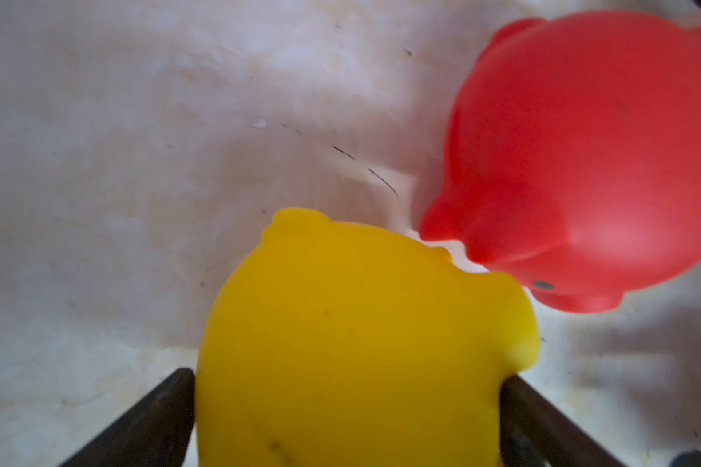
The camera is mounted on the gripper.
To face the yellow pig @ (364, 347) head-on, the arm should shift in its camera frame up.
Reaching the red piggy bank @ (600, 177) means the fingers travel 3.4 inches right, 2.1 inches up and 1.2 inches forward.
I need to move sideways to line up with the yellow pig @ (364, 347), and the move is 0.2 inches right.
